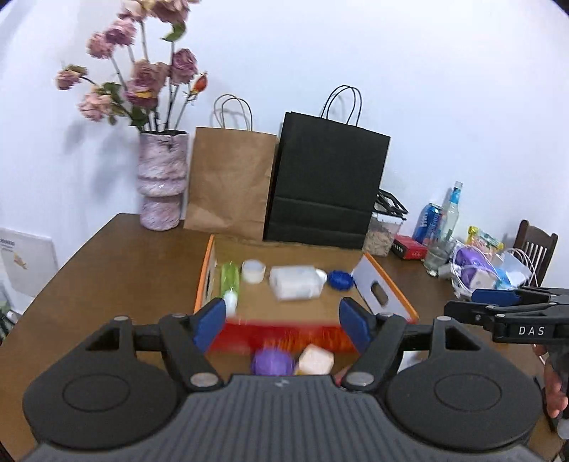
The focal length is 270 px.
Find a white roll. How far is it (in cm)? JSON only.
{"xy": [253, 271], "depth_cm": 49.2}
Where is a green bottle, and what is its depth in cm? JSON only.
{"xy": [230, 276], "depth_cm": 45.8}
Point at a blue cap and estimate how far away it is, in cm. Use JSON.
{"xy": [340, 280], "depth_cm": 52.9}
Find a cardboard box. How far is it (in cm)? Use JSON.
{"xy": [390, 284], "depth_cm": 44.8}
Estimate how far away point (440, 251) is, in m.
0.689
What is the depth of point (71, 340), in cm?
26.4
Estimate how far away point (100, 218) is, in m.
0.688
